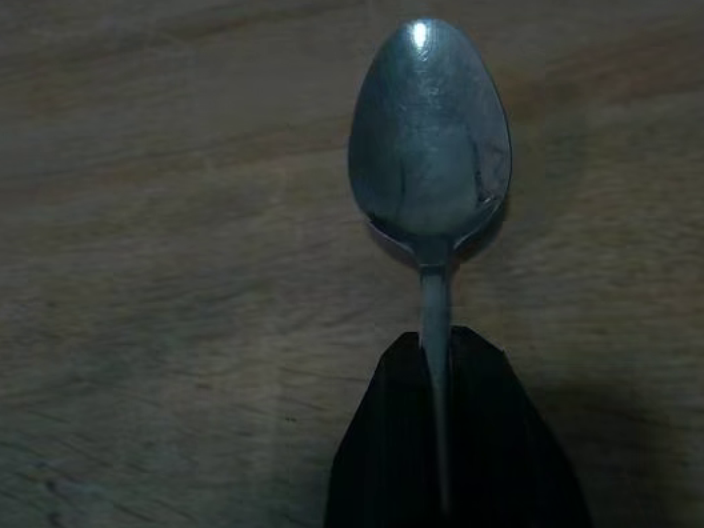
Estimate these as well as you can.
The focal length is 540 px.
Which has the lower depth value, the spot at (16, 202) or the spoon located at (428, 140)?
=> the spoon located at (428, 140)
How much depth separates the spot at (211, 434) from the spot at (175, 79)?
=> about 9.4 cm
What's the camera's distance to the spot at (684, 320)?
=> about 10.1 cm
How far is the spot at (439, 203) from me, looking through this camera?
=> about 11.5 cm
